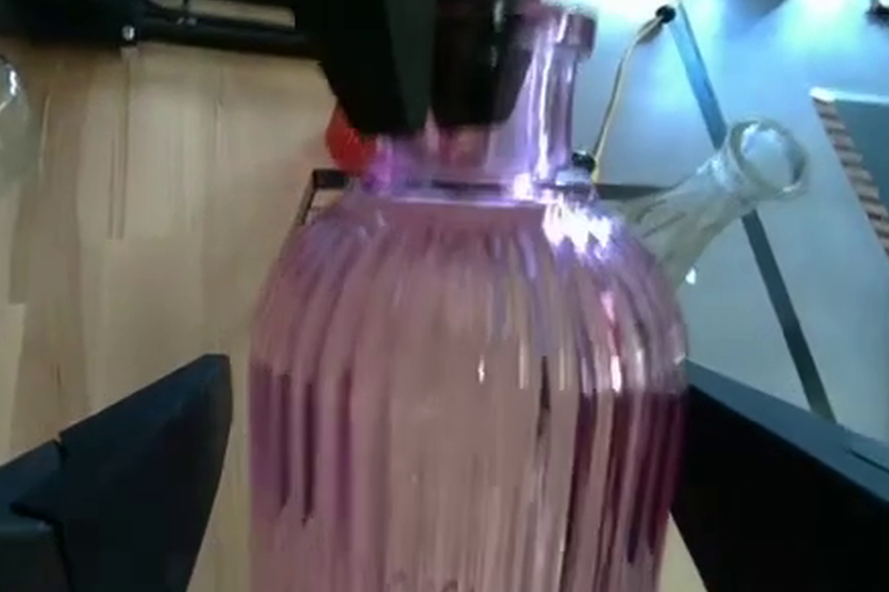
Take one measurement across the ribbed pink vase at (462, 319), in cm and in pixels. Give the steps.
Real size ~ 5.5 cm
Edges: (257, 319), (680, 319)
Size in pixels = 680 - 257 = 423 px
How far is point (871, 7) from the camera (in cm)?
256.4
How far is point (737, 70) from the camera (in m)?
2.142
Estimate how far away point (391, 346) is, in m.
0.074
